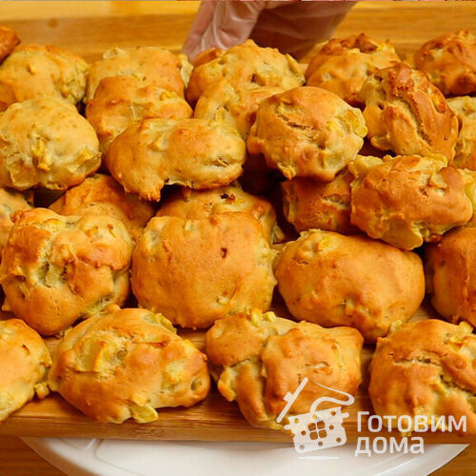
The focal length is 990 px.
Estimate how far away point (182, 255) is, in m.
0.43
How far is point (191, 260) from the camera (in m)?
0.43
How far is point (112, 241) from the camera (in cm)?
43.9
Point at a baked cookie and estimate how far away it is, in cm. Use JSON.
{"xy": [128, 366], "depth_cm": 40.4}
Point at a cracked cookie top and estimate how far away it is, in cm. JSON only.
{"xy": [307, 132], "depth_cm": 44.3}
